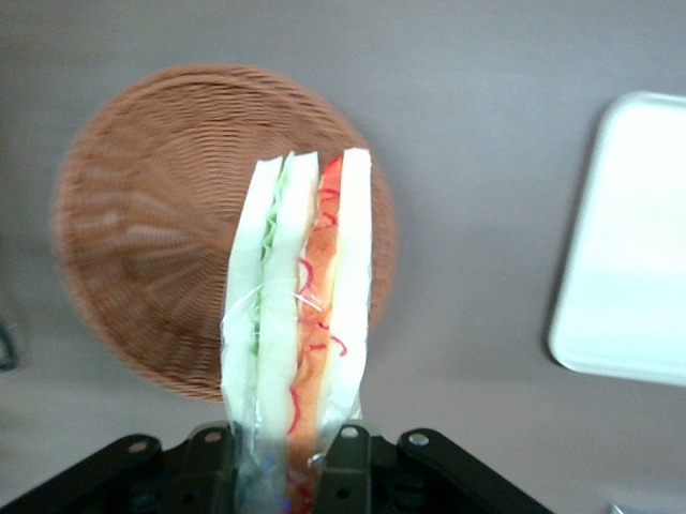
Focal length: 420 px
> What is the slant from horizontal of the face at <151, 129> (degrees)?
51
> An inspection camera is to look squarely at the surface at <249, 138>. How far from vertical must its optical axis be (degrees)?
2
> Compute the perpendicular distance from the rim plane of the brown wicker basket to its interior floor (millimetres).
47
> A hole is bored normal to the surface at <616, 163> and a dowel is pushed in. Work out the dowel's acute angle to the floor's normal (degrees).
0
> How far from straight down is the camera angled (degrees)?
12
